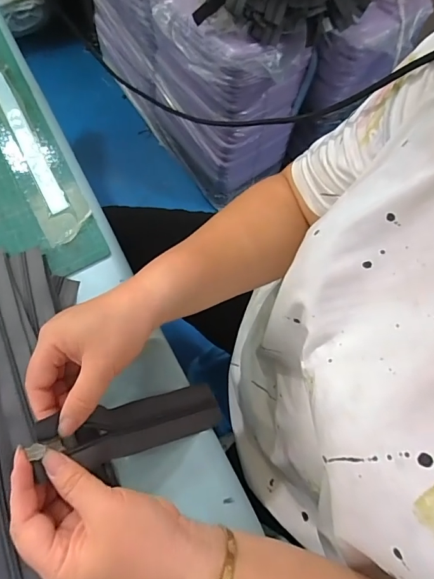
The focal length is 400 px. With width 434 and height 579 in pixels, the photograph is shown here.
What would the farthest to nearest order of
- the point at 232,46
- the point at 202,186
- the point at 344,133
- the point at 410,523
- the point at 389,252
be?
1. the point at 202,186
2. the point at 232,46
3. the point at 344,133
4. the point at 389,252
5. the point at 410,523

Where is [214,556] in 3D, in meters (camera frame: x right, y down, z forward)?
(-0.004, 0.171, 0.283)

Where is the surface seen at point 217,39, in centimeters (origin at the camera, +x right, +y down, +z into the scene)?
(0.1, -54.9, 80.8)

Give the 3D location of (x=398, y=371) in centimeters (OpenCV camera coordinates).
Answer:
(10.4, 4.5, 24.9)

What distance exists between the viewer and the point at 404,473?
0.761 ft

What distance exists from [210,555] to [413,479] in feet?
0.457

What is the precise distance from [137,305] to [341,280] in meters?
0.148

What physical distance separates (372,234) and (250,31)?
728mm

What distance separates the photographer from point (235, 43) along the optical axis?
0.794m

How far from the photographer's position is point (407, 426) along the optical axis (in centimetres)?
23.5

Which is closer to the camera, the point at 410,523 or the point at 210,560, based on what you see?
the point at 410,523

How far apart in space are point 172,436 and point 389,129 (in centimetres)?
29.1

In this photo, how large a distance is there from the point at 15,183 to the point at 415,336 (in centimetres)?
39.7

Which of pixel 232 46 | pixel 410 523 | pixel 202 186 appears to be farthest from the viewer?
pixel 202 186

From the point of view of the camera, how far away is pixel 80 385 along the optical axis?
283 mm

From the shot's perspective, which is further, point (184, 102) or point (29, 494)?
point (184, 102)

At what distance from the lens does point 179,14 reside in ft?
2.797

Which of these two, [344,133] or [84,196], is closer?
[344,133]

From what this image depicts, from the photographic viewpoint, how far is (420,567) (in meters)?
0.230

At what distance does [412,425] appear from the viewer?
234mm

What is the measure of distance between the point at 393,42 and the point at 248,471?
94.2 cm

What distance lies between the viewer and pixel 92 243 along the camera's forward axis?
1.297 ft

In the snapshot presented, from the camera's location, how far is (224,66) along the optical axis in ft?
2.677
